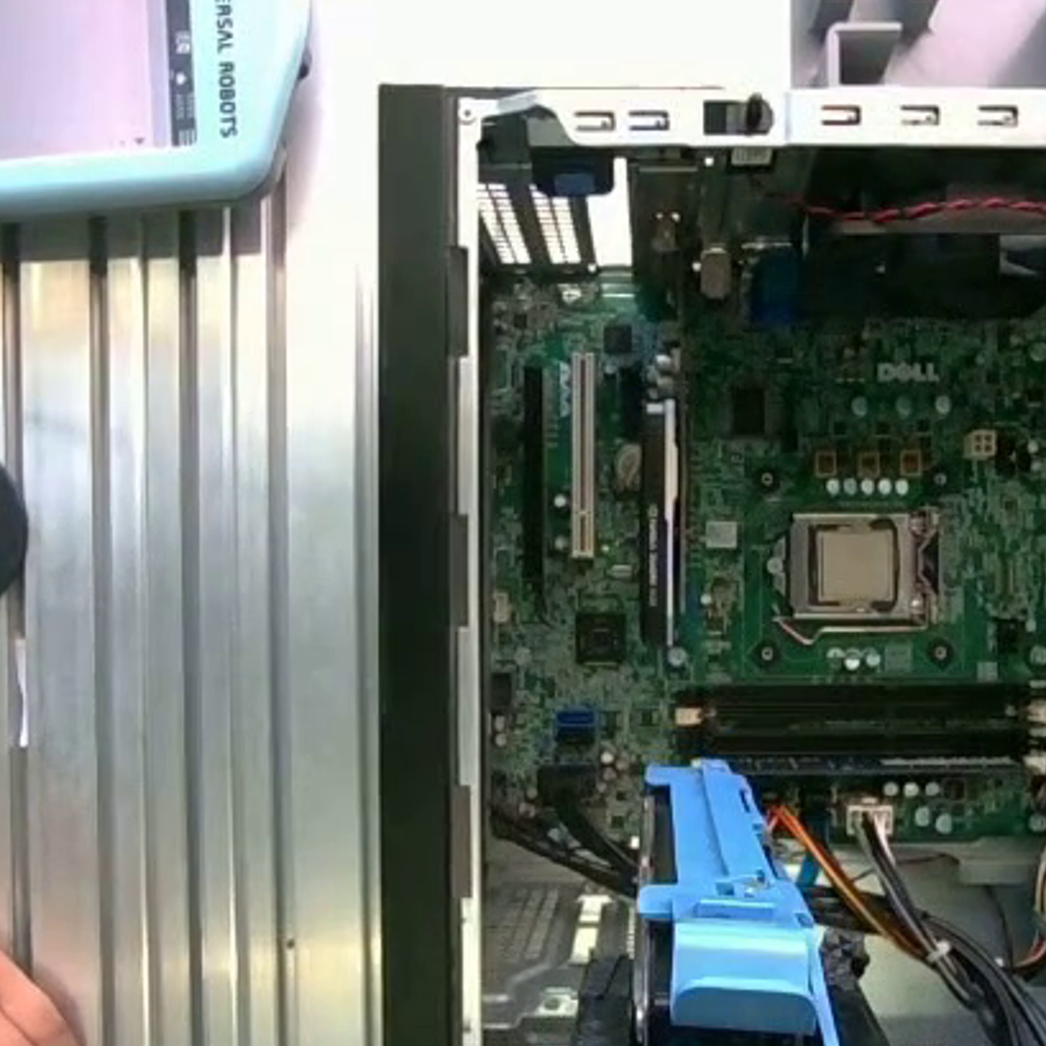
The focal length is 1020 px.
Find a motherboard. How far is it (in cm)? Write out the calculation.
Pixel: (771, 538)
Opposite edges: (766, 799), (774, 326)
Span in pixels = √((774 − 766)² + (799 − 326)²) = 473 px
True span ≈ 20.1 cm
Depth = focal length × true span ÷ span in pixels = 1020 × 20.1 ÷ 473 = 43.3 cm
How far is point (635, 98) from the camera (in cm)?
27.8
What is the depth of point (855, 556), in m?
0.43
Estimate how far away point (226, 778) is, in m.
0.45
